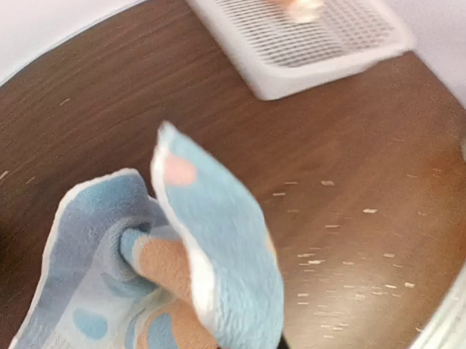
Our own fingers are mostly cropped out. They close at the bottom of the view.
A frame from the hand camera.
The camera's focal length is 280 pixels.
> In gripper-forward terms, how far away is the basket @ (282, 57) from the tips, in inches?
15.5 inches ahead.
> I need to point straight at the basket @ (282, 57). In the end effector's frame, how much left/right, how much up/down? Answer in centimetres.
It's 4.6 centimetres right and 11.0 centimetres up.
